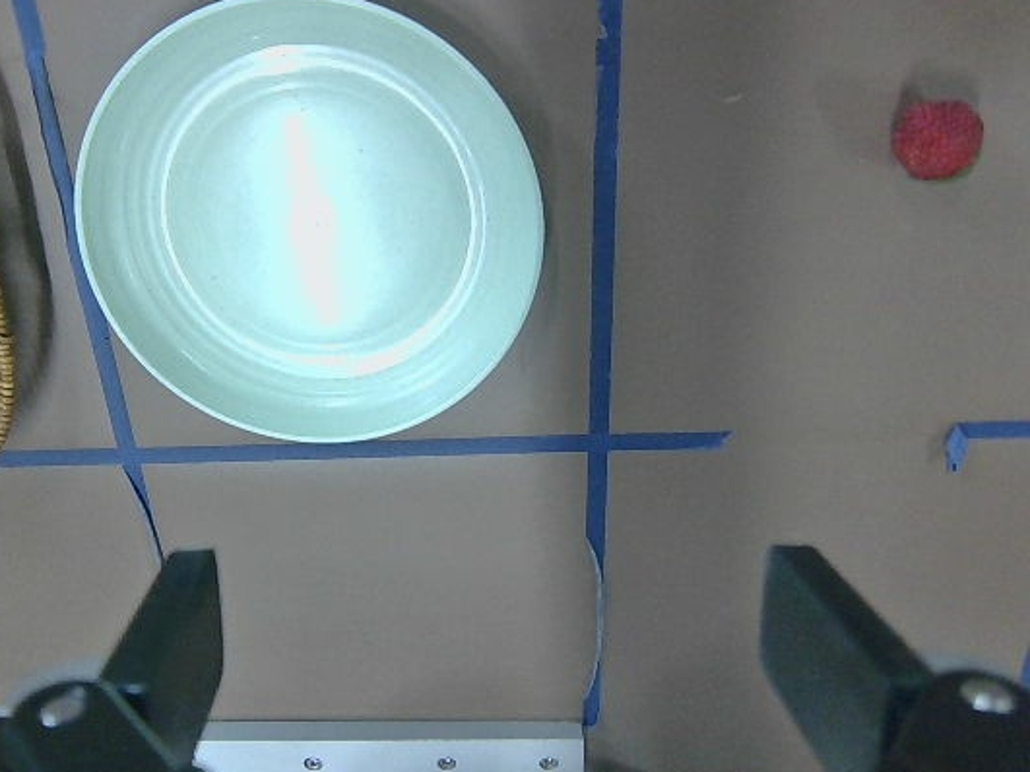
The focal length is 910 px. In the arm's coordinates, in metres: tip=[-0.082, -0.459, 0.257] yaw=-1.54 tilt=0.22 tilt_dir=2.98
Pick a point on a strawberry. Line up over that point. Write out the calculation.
Strawberry: pixel (937, 136)
Where the gripper would land: (487, 200)
Offset right in the image: about 0.173 m
Offset up in the image: about 0.029 m
Image right, in the arm's axes = (cos(yaw), sin(yaw)) = (cos(-1.54), sin(-1.54)) = (0.031, -1.000)
Image up, in the arm's axes = (-sin(yaw), cos(yaw)) = (1.000, 0.031)
Move = offset right * image right + offset up * image up = 0.173 * (0.031, -1.000) + 0.029 * (1.000, 0.031) = (0.034, -0.172) m
New position = tip + move = (-0.082, -0.459) + (0.034, -0.172) = (-0.048, -0.631) m
Length of the move = sqrt(0.034^2 + (-0.172)^2) = 0.175 m
Lined up to begin with (within 0.02 m)? 0.175 >= 0.02, so no
